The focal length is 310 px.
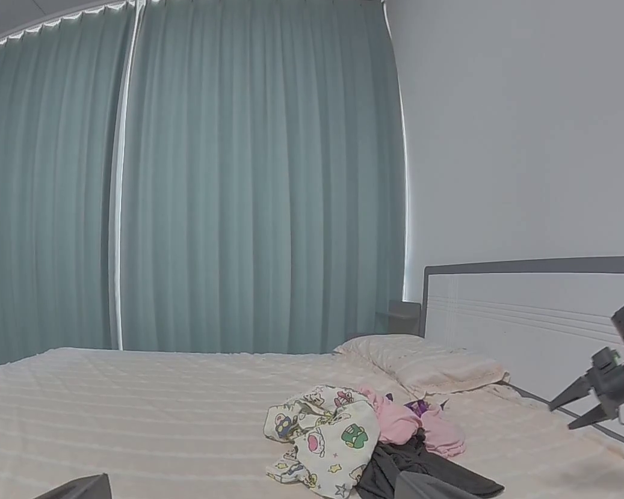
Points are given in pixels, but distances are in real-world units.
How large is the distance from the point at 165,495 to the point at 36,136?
2439 millimetres

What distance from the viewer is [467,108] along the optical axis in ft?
4.581

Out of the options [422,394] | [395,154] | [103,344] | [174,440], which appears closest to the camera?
[174,440]

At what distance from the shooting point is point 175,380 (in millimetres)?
942

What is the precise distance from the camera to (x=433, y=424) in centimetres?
63.8

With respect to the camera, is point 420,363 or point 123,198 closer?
point 420,363

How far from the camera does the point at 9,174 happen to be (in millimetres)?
1595

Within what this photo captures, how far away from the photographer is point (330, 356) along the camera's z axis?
4.684 feet

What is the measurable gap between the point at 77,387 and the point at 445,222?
174.1 centimetres

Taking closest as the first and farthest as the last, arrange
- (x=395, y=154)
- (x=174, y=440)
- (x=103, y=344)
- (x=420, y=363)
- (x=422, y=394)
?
(x=174, y=440)
(x=422, y=394)
(x=420, y=363)
(x=103, y=344)
(x=395, y=154)

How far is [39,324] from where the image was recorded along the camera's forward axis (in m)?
1.532

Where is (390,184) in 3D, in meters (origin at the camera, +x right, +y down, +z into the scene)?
(0.504, -0.423, 2.049)

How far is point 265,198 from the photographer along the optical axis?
74.25 inches

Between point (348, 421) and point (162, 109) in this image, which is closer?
point (348, 421)

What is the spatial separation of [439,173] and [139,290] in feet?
5.948

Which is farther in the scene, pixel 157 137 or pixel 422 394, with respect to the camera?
pixel 157 137

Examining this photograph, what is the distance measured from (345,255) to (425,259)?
0.476 meters

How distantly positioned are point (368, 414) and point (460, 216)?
1172mm

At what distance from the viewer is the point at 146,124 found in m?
1.800

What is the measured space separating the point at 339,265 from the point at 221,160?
958mm

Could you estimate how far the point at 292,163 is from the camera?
1.939 m

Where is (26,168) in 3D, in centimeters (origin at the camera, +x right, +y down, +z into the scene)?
(-188.8, -68.6, 162.5)

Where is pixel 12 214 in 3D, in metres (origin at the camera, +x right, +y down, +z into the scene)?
(-2.000, -0.370, 1.573)
